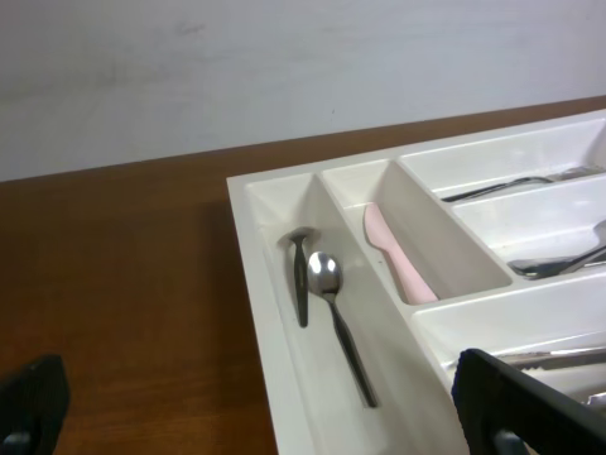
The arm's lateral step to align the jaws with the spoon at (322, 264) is 4.8 centimeters to the right.
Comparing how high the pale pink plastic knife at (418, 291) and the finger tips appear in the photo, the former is higher.
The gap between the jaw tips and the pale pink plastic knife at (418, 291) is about 26.5 centimeters.
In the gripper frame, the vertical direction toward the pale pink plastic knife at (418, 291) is down.
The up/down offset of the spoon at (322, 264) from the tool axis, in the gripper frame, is 10.2 centimeters down.
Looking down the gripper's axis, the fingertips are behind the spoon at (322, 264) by 21.8 centimeters.
